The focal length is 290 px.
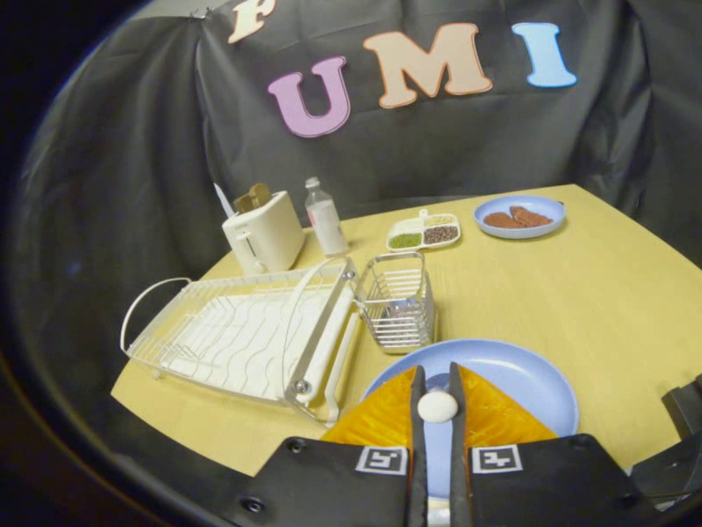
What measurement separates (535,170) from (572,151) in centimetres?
14.5

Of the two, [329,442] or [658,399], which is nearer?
[329,442]

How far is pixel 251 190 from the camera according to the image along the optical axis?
69.2cm

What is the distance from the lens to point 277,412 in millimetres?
329

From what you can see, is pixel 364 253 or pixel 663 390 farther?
pixel 364 253

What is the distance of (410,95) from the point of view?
755 mm

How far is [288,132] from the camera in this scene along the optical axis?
0.94 m

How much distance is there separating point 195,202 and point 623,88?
164.0cm

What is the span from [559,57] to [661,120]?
43.1 cm

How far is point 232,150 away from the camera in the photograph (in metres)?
1.03

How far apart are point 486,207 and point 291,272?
463mm

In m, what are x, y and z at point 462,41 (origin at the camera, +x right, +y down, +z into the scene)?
(0.268, -0.803, 0.592)

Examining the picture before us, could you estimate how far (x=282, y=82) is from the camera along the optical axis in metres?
0.83

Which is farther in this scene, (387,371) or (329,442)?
(387,371)

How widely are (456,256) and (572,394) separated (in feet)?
1.22

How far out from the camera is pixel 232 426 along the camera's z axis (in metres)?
0.32

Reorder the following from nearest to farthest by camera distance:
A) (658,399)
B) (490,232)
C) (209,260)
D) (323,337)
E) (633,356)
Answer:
(658,399)
(633,356)
(323,337)
(490,232)
(209,260)

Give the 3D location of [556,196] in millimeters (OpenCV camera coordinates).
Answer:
(538, -215, 613)

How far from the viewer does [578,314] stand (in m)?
0.29

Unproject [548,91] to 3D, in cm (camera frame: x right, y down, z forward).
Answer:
(54.7, -62.4, 57.5)

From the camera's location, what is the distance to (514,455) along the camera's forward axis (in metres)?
0.06

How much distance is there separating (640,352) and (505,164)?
0.77 meters

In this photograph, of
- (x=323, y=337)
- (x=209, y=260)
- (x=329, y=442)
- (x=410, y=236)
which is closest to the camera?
(x=329, y=442)
